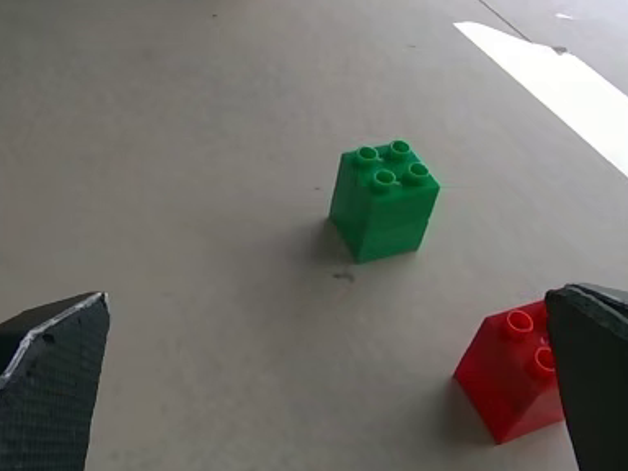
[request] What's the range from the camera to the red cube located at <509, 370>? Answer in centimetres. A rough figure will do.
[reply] About 21 cm
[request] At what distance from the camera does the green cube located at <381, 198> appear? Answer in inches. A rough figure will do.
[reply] About 10 in
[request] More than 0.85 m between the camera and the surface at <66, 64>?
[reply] No
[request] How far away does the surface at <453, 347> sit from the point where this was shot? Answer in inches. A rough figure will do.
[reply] About 10 in
